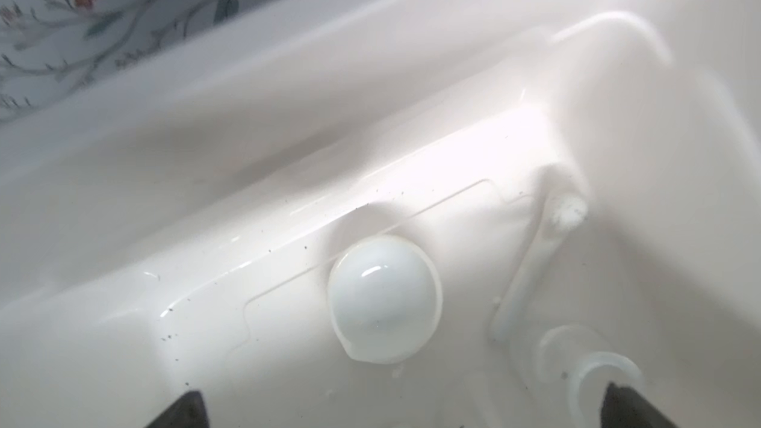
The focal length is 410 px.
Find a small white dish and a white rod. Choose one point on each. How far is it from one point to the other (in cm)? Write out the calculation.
Small white dish: pixel (385, 298), depth ≈ 24.9 cm
White rod: pixel (534, 269), depth ≈ 25.1 cm
Gap in the image plane ≈ 9.3 cm
Depth gap = 25.1 - 24.9 = 0.2 cm
Distance = √(gap in the image plane² + depth gap²) = √(9.3² + 0.2²) = 9.3 cm
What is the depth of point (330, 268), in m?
0.251
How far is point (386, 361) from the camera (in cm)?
24.5
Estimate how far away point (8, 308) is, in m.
0.137
